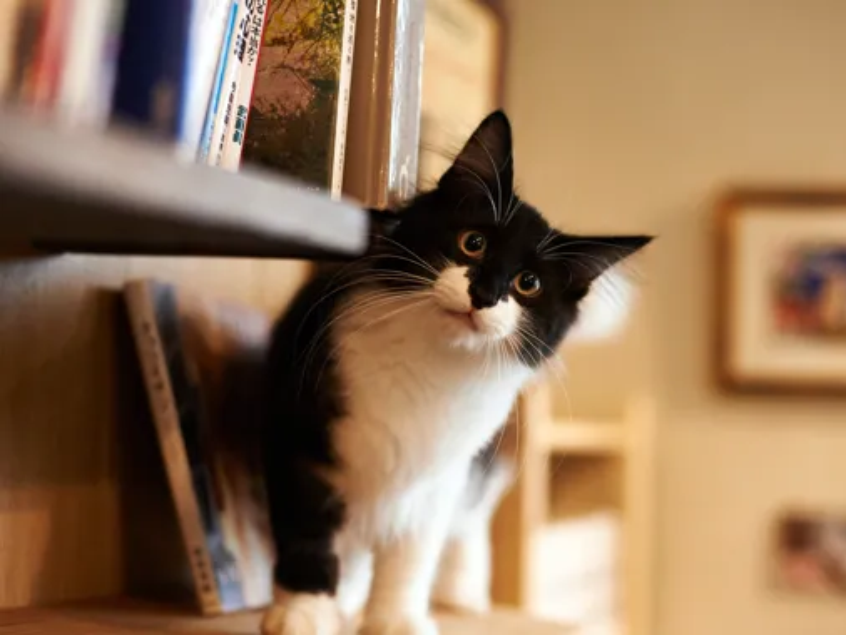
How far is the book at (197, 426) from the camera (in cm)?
90.9
